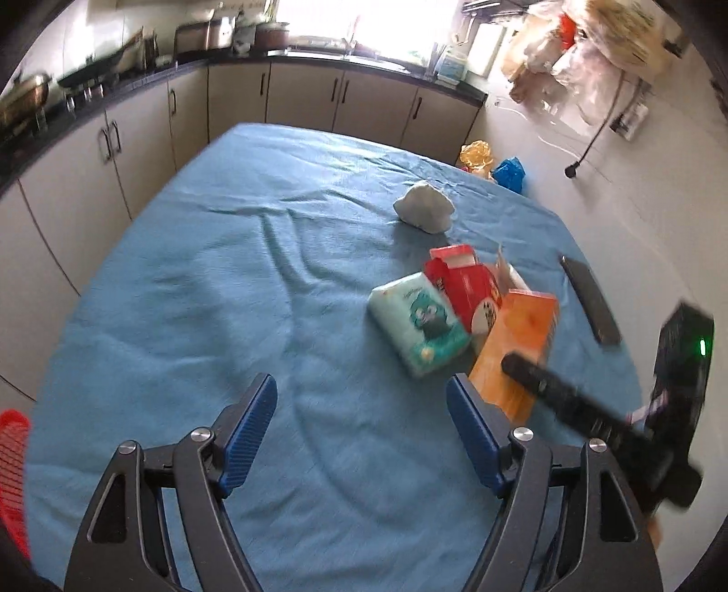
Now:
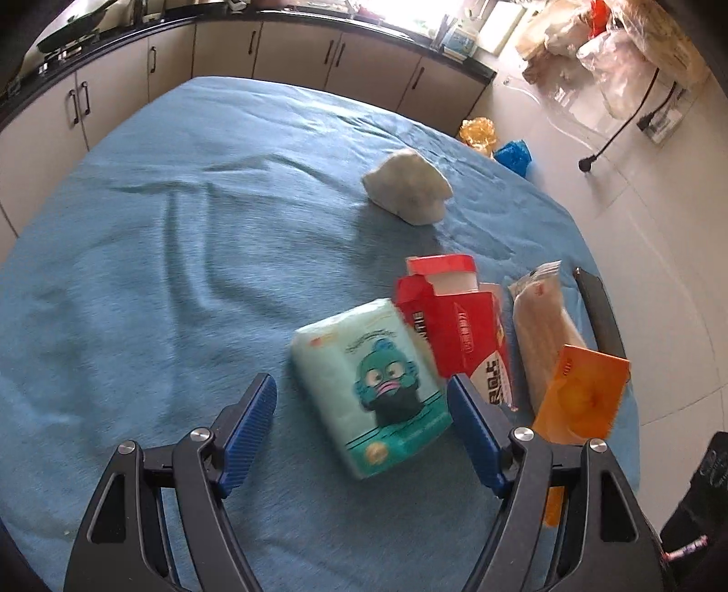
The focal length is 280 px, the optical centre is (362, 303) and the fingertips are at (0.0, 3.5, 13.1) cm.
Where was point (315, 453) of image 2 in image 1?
[387, 362]
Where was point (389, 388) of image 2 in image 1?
[429, 318]
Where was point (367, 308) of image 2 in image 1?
[411, 277]
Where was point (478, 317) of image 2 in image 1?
[475, 279]
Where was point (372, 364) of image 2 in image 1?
[418, 305]
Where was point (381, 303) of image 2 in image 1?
[418, 274]
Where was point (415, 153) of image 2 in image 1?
[427, 184]
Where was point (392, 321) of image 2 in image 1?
[426, 283]
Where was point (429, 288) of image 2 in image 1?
[444, 265]
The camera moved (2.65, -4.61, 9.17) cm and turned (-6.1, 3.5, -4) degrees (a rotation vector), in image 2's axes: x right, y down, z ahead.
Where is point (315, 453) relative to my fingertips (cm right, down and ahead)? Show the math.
In image 1: (387, 362)
Lens distortion: too large to triangulate
Depth ≈ 11.6 cm
Right of the camera ≈ -2.2 cm
Down from the camera ≈ 7.0 cm
From the fingertips = (right, down, depth) - fingertips = (-2.2, 7.0, 11.6) - (0.0, 3.5, 13.1) = (-2.2, 3.5, -1.5) cm
Would the fingertips close on that exact spot? no
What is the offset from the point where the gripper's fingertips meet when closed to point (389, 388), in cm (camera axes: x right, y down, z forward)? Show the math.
In image 1: (429, 318)
Lens distortion: small
Corrected for the turn = (429, 318) rotated by (6.1, -3.5, 4) degrees = (411, 292)
Disparity in y = 292 - 388 = -96 px
Pixels from centre = 292 - 303 = -11 px
Depth = (focal length * move down - pixels from centre * move ahead) / disparity = (280 * (-4.61) - (-11) * 9.17) / (-96) = (-1290.8 - (-100.87)) / (-96) = -1189.93 / (-96) = 12.4 cm
Right of the camera = (x - centre x) * depth / focal length = (389 - 362) * 12.4 / 280 = 1.2 cm
Down from the camera = (y - centre y) * depth / focal length = (388 - 303) * 12.4 / 280 = 3.8 cm
From the fingertips = (right, down, depth) - fingertips = (1.2, 3.8, 12.4) - (0.0, 3.5, 13.1) = (1.2, 0.3, -0.7) cm
Would the fingertips close on that exact spot? yes
